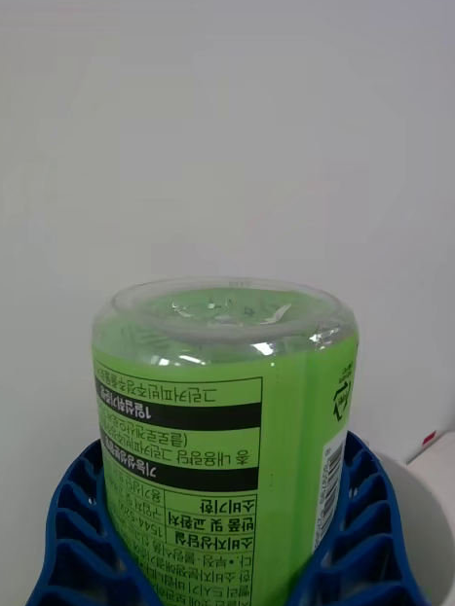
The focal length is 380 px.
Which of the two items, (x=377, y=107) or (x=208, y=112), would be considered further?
(x=377, y=107)

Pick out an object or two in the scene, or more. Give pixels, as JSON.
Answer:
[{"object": "PET bottle", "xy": [218, 383]}]

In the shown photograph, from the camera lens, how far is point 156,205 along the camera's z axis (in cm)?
27.6

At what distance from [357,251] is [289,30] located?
8.34 inches

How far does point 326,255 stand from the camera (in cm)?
38.5

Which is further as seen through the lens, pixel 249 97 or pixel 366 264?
pixel 366 264

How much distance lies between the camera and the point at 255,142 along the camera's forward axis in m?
0.308

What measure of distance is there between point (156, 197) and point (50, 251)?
8.1cm

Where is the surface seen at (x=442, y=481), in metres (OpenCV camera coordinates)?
(0.376, 0.313, 0.659)

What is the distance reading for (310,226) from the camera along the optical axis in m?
0.363

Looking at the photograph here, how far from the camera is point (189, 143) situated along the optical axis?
0.908ft

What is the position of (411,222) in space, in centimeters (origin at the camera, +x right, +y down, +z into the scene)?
(21.4, -9.4, 44.4)

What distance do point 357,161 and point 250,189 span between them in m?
0.125

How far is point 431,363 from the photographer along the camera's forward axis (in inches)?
23.02

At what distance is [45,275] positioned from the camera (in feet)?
0.792

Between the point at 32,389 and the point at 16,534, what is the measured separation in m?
0.123

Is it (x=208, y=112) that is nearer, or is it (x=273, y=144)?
(x=208, y=112)

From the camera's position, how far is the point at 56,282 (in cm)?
24.6
